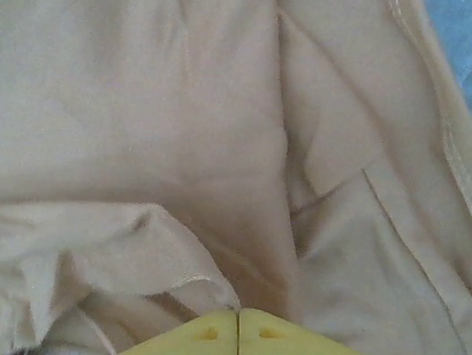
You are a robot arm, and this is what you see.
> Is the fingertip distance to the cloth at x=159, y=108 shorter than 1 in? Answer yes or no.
No.
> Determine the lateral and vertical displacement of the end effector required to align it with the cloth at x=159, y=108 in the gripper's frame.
1.0 in left, 1.0 in up.
